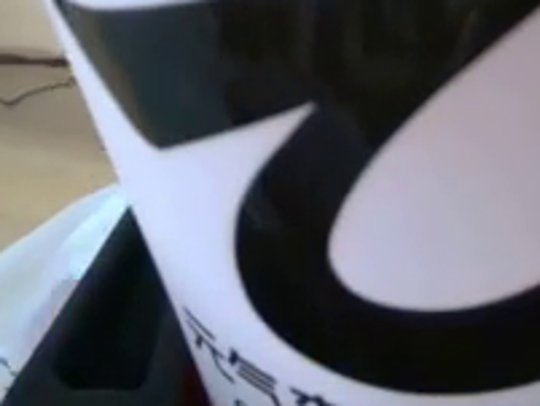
The estimated depth of the white-and-pink drink bottle at pixel (450,28) from the camera is 2 inches.
The estimated depth of the point at (30,119) from the camera is 26 inches.
The estimated depth of the point at (12,203) from the camera is 22 inches.
The estimated depth of the point at (312,372) from the camera is 3 inches.
The estimated depth of the point at (498,297) from the camera is 2 inches.
The estimated depth of the point at (412,143) from the camera is 2 inches.
From the point at (92,63) to the point at (312,372) it is 1 inch.
